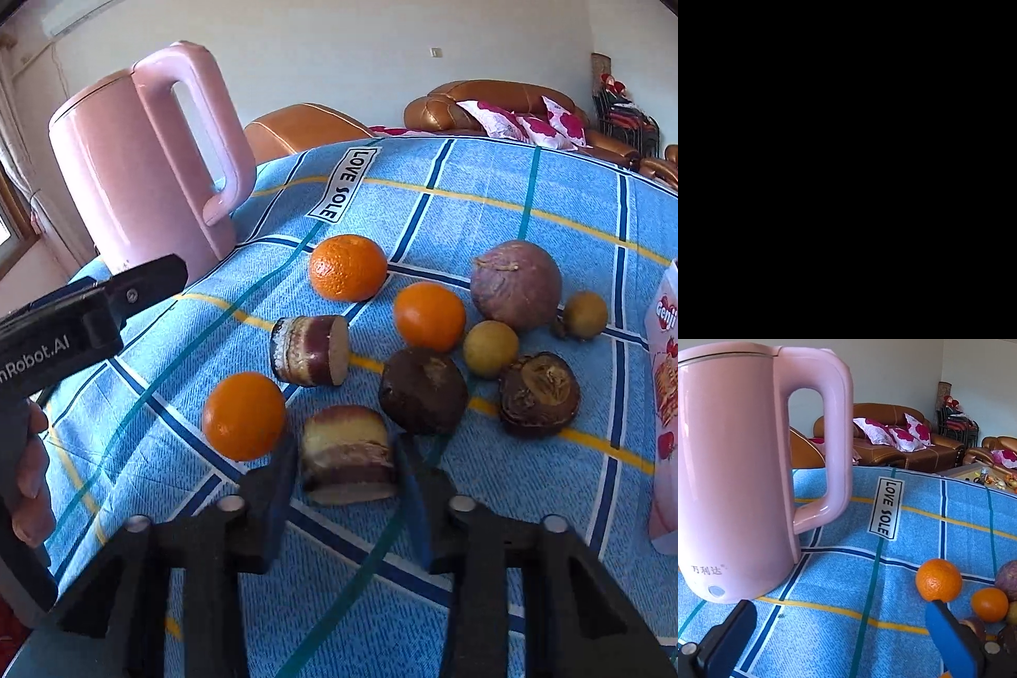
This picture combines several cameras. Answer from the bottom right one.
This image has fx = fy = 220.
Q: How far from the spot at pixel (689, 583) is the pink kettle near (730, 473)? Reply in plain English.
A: The distance from the pink kettle near (730, 473) to the spot at pixel (689, 583) is 12 centimeters.
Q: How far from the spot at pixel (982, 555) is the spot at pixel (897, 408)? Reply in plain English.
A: The distance from the spot at pixel (897, 408) to the spot at pixel (982, 555) is 300 centimeters.
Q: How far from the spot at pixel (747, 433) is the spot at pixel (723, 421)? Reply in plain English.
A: The distance from the spot at pixel (723, 421) to the spot at pixel (747, 433) is 2 centimeters.
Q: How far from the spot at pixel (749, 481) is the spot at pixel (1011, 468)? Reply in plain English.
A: The distance from the spot at pixel (1011, 468) to the spot at pixel (749, 481) is 347 centimeters.
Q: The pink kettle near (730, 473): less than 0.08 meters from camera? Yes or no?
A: No.
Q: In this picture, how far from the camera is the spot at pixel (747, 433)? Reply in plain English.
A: Seen from the camera, the spot at pixel (747, 433) lies at a depth of 14 centimeters.
